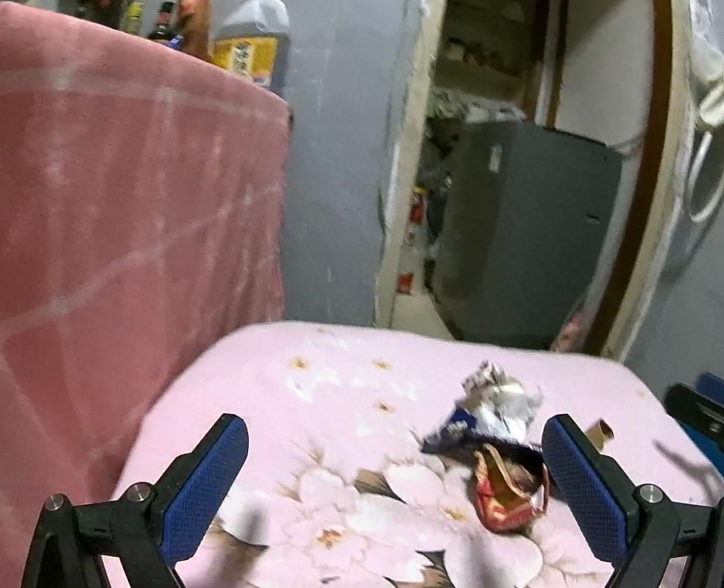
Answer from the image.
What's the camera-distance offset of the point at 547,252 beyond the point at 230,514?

37.2 inches

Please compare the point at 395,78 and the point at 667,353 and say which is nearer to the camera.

The point at 395,78

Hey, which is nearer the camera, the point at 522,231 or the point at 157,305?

The point at 157,305

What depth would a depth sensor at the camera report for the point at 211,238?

12.5 inches

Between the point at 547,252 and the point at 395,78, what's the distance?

32.2 inches

